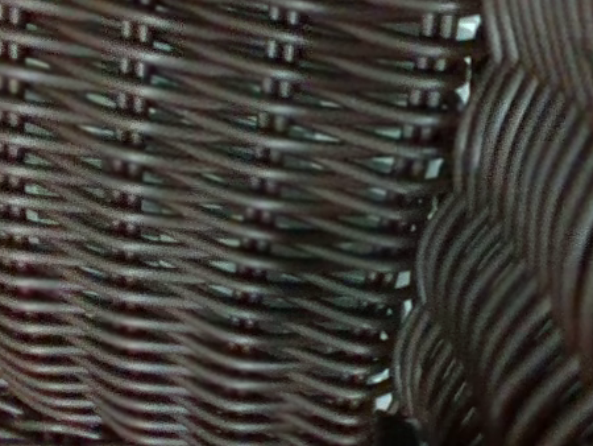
Distance of point <48, 327> from the lens?
[A] 35.4 cm [B] 8.6 cm [C] 17.5 cm
C
Distance of point <193, 243> from the lens?
[A] 35.1 cm [B] 3.6 cm [C] 16.5 cm [D] 7.8 cm
C
Distance of point <398, 261> from the lens?
[A] 15.7 cm [B] 25.8 cm
A
Distance of point <182, 298> from the lens?
[A] 9.5 cm [B] 29.7 cm [C] 16.8 cm
C
Distance of point <228, 374> from the lens?
[A] 26.8 cm [B] 16.8 cm
B
